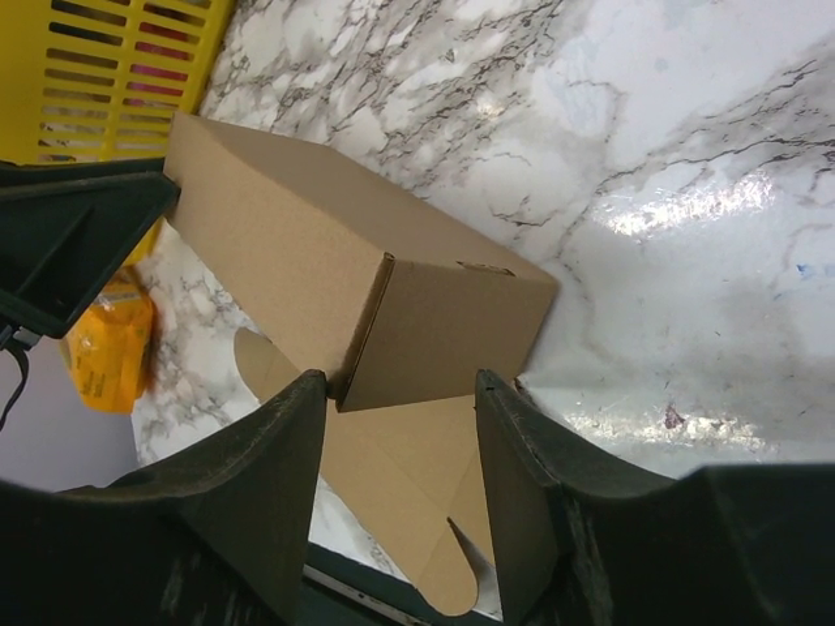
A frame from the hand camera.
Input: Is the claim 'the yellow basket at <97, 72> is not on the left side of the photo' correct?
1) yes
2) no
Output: 2)
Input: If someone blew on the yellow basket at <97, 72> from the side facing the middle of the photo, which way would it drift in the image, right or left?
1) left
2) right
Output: 1)
